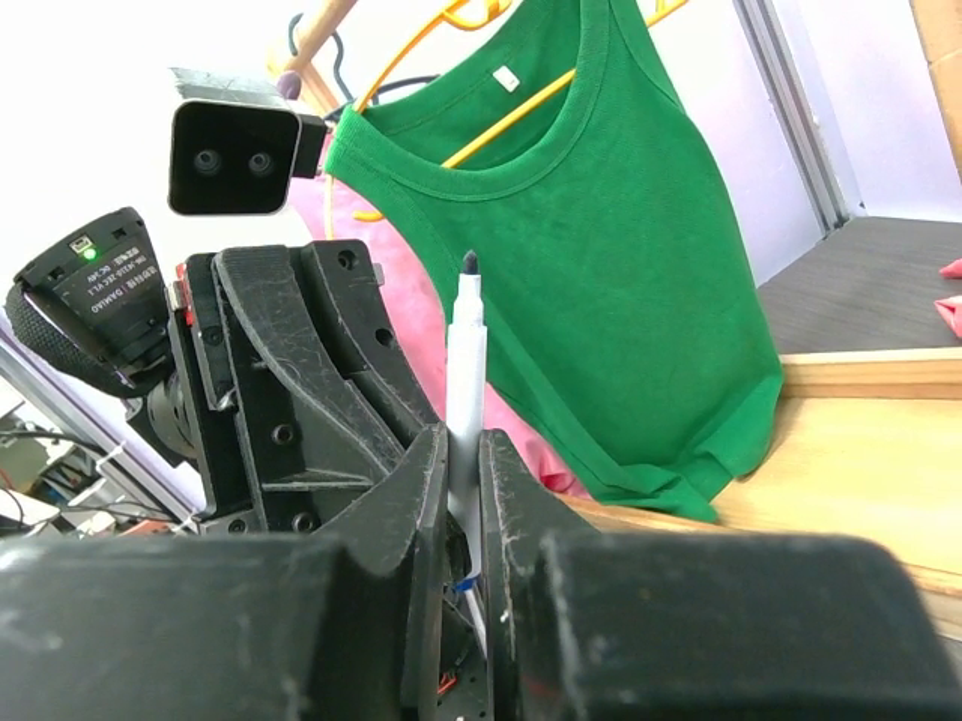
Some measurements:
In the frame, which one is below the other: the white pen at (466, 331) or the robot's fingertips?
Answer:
The robot's fingertips appear below the white pen at (466, 331) in the frame.
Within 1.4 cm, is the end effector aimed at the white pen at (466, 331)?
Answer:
no
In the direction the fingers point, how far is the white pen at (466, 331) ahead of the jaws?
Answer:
The white pen at (466, 331): 0.012 m.
